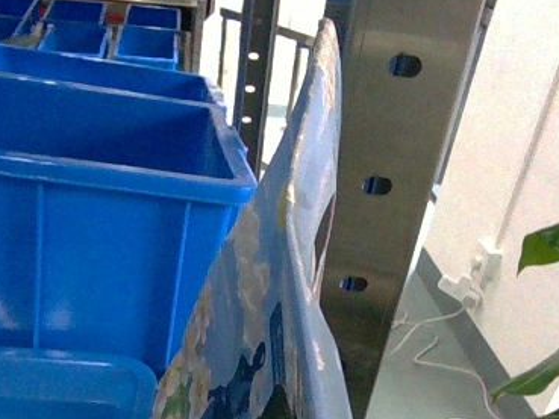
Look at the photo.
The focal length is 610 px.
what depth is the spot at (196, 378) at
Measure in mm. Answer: About 167 millimetres
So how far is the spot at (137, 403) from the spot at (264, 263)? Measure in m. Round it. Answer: About 0.30 metres
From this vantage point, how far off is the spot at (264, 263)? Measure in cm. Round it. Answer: About 13 centimetres
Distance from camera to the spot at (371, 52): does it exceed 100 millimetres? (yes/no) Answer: Yes
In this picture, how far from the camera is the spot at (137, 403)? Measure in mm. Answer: About 390 millimetres
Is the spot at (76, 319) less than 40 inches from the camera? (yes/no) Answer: Yes
